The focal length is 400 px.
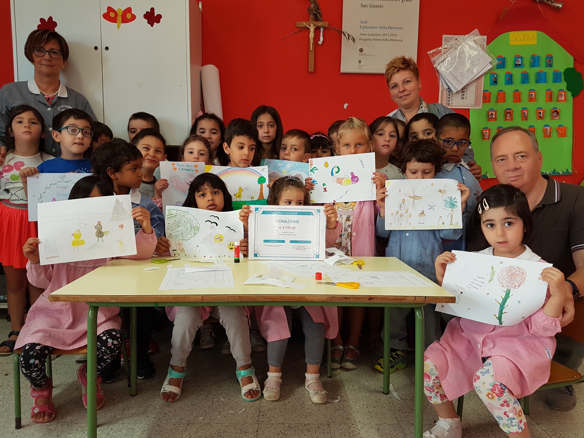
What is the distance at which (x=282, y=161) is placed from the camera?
2.56m

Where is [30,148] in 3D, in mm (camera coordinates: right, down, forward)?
(-1744, -472, 2676)

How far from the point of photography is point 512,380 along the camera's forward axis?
1.52 metres

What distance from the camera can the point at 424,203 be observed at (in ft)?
6.86

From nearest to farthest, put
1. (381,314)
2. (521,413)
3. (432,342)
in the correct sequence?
(521,413), (432,342), (381,314)

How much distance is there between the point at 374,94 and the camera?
3916 millimetres

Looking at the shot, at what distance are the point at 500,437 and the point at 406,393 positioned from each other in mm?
478

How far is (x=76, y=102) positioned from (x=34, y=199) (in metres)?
1.24

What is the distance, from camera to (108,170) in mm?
2203

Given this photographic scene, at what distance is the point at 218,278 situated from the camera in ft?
5.42

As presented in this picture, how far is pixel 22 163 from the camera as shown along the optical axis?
265 centimetres

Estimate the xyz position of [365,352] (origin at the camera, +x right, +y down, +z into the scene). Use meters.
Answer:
(0.48, 0.87, 2.62)

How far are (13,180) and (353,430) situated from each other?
255 centimetres

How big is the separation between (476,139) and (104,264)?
3564mm

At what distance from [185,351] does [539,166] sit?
80.0 inches

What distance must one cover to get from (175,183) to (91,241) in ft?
2.55

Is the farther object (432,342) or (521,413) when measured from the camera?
(432,342)

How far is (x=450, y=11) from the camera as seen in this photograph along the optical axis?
3834 millimetres

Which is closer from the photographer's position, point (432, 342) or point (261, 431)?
point (261, 431)

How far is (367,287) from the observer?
156 centimetres

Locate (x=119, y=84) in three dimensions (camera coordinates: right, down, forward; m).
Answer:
(-1.40, -1.09, 3.27)

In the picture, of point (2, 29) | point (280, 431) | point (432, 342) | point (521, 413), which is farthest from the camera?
point (2, 29)
